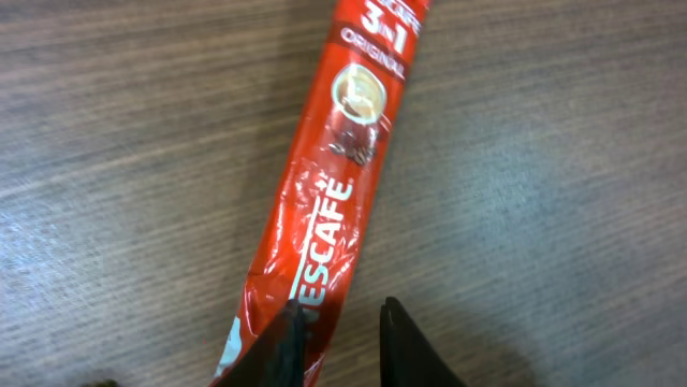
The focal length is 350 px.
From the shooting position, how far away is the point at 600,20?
148mm

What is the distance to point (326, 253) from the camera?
0.10 m

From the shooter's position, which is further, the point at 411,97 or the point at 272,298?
the point at 411,97

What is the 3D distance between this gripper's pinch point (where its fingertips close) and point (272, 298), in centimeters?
2.0

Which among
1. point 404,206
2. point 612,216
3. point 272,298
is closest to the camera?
point 272,298

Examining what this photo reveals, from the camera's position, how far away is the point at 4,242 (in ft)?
0.30

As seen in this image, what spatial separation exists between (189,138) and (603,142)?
0.527 ft

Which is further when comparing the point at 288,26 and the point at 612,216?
the point at 612,216

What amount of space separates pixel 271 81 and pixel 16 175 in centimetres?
7.5

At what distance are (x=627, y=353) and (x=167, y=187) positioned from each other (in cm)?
18.5

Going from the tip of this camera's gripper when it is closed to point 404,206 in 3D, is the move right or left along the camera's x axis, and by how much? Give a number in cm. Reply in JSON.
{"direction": "right", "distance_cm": 2.1}

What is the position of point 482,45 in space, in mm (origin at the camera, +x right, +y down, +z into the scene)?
(53, -57, 133)

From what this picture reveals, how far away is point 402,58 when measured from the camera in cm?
10.8

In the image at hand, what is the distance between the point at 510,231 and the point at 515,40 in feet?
0.25

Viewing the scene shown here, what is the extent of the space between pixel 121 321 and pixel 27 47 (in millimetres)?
81

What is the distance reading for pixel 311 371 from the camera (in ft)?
0.32

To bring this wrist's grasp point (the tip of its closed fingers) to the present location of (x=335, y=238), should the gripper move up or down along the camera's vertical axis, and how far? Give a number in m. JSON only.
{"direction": "up", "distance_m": 0.021}

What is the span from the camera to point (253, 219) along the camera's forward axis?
10.8 cm

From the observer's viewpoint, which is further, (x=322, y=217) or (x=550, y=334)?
(x=550, y=334)

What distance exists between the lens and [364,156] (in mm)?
102

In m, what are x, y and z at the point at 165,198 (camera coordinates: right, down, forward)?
(-0.053, 0.001, 0.103)

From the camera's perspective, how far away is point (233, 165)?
0.11 metres

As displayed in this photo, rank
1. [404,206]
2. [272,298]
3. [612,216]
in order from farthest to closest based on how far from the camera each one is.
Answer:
[612,216]
[404,206]
[272,298]

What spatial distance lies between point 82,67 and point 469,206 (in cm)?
13.1

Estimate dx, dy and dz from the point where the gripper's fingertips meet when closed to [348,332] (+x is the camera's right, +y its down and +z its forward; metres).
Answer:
(0.002, 0.011, 0.018)

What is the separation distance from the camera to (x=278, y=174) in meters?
0.11

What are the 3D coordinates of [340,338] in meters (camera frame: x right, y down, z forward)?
(-0.001, 0.046, 0.112)
